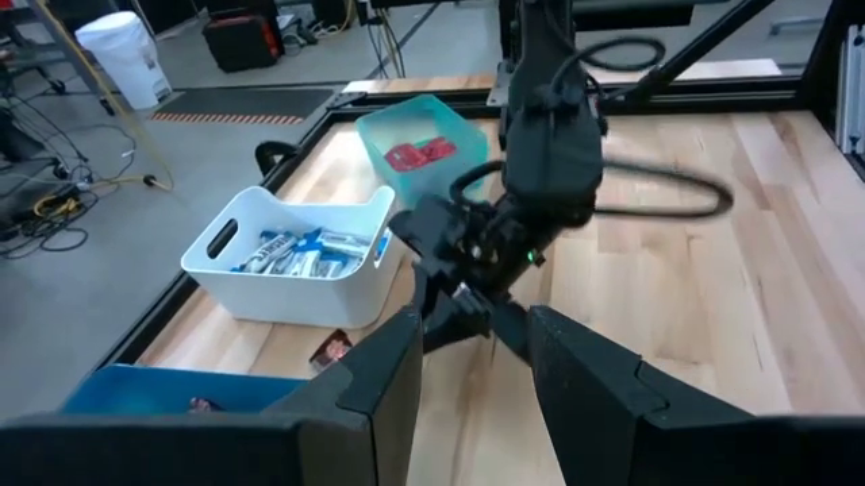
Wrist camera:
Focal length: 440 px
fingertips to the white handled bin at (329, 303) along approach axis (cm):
26.2
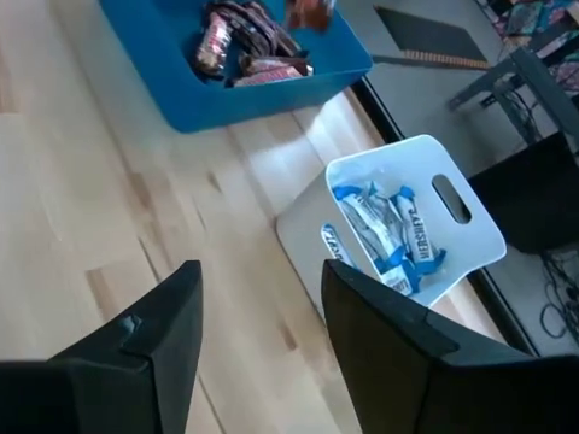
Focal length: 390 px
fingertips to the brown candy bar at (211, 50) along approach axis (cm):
32.2
